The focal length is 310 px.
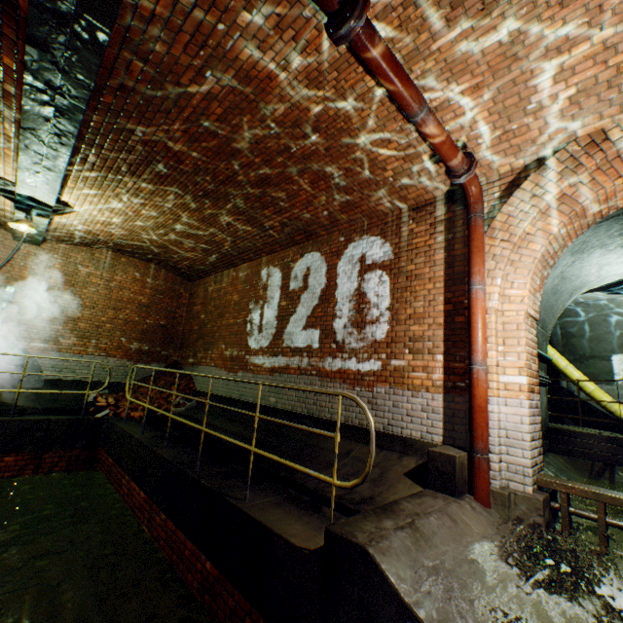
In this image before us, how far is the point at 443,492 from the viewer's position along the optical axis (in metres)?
3.52

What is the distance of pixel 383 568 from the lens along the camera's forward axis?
83.1 inches

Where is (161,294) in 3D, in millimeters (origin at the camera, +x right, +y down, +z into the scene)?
(-5303, -601, 10984)

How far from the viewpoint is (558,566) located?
2822mm

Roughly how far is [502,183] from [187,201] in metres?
5.75

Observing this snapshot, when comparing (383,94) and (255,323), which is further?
(255,323)

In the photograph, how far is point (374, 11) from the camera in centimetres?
287

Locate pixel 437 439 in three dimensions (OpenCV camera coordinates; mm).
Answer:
(1720, 1746, 4250)

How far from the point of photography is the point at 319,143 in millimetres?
4566

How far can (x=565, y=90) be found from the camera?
3.30 metres

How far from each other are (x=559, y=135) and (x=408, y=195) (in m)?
1.99

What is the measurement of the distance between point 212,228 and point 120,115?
3619 mm

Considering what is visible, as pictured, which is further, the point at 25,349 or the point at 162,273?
the point at 162,273

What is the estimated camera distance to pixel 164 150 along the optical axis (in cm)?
488

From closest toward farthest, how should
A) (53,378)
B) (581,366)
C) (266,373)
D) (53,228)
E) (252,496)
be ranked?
(252,496) < (266,373) < (53,228) < (53,378) < (581,366)

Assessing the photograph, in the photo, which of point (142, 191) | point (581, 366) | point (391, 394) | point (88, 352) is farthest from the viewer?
point (581, 366)

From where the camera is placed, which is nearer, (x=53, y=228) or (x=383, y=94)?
(x=383, y=94)

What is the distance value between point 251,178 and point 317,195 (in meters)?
1.22

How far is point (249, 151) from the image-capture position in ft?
16.0

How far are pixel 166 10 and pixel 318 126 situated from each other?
6.67 ft

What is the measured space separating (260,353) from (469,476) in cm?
513

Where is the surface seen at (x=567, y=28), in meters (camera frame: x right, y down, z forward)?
(2.34, -2.59, 2.85)

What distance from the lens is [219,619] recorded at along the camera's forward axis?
329 cm
